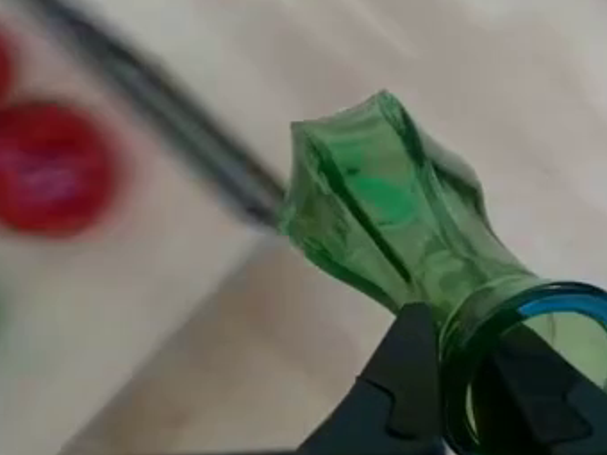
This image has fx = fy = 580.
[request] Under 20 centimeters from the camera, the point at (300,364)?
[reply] no
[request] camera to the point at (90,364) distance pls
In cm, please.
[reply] It's 30.3 centimeters away.
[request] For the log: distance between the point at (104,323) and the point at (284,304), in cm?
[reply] ~16.0 centimeters
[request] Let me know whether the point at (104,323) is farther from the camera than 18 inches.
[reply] no
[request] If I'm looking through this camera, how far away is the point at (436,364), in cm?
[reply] Looks like 7.9 centimeters.
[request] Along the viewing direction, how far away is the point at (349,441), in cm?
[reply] The depth is 6.0 centimeters.
